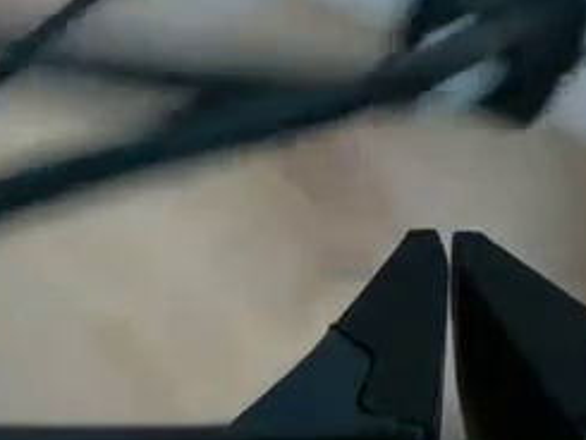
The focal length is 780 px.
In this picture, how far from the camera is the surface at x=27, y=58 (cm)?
22.3 centimeters
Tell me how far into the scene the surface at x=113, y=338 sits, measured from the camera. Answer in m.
0.245 meters
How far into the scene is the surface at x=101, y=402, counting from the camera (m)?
0.252 meters
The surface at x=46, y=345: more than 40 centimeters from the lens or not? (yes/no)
no
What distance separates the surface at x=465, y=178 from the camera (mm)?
217 millimeters
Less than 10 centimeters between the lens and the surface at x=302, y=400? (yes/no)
yes
